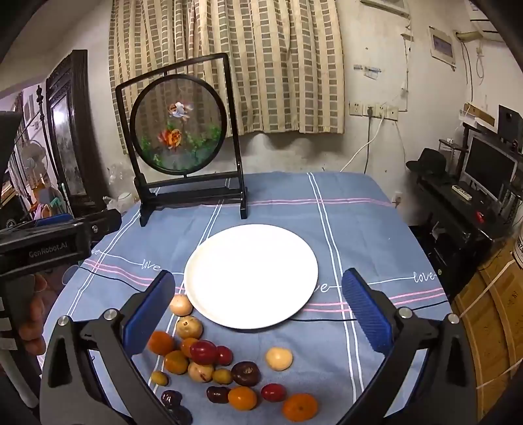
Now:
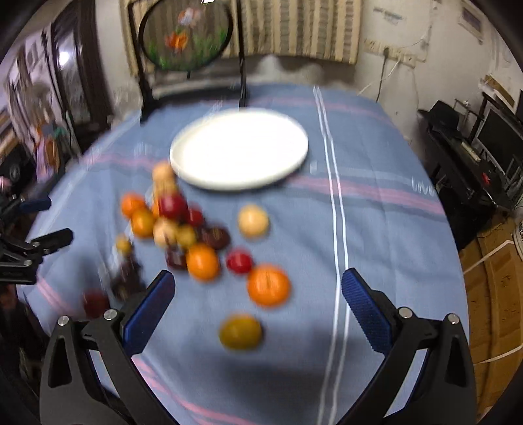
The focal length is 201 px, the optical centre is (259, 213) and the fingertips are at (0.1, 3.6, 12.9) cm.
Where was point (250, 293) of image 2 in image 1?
[286, 415]
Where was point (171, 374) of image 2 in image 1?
out of view
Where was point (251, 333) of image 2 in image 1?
out of view
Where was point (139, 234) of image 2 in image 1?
[174, 372]
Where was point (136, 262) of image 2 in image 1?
[177, 395]
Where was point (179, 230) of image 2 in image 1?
[213, 370]
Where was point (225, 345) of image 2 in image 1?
out of view
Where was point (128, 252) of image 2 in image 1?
[166, 386]
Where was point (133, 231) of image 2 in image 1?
[168, 368]
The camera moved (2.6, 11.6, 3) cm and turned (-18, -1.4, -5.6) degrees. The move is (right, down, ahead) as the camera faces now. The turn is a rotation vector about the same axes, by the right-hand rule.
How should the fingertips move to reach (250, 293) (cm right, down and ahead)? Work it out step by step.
Same point in image 1: (286, 415)
Lens distortion: too large to triangulate
Depth by eye: about 19.0 cm
Right of the camera: about -0.8 cm
Down from the camera: about 8.0 cm
From the fingertips = (right, down, depth) - fingertips = (-0.8, 8.0, 19.0) - (0.1, 3.6, 12.9) = (-0.9, 4.4, 6.1) cm
Would the fingertips close on that exact spot? no
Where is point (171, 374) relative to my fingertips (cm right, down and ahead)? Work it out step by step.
Same point in image 1: out of view, so can't triangulate
Depth by eye: about 14.4 cm
Right of the camera: about -9.1 cm
Down from the camera: about 16.9 cm
From the fingertips = (right, down, depth) - fingertips = (-9.1, 16.9, 14.4) - (0.1, 3.6, 12.9) = (-9.2, 13.3, 1.5) cm
Would the fingertips close on that exact spot? no
